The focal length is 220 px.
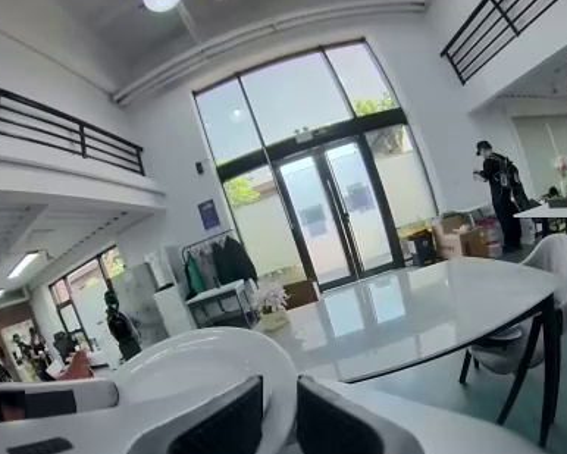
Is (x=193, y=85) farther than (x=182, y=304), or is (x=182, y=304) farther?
(x=193, y=85)

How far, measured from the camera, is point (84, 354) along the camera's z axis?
8.707 ft

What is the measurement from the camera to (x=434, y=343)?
42.6 centimetres

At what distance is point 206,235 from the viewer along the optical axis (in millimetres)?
3558

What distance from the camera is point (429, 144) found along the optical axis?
11.070 ft

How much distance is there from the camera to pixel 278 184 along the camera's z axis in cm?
382.6

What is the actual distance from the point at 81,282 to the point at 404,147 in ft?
24.468

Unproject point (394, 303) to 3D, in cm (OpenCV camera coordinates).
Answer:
(41.6, 27.3, 74.0)

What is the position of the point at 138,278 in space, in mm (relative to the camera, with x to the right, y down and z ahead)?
(-2401, 772, 3213)

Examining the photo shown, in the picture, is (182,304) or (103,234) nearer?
(182,304)

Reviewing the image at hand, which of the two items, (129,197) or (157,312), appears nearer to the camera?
(129,197)

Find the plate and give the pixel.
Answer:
[187,365]

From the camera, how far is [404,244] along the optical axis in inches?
140.89

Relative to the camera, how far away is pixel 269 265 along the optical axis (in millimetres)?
3738

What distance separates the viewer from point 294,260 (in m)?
3.702

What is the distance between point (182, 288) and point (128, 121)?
3.348 m

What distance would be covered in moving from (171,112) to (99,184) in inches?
85.55

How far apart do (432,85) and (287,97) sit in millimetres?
2659
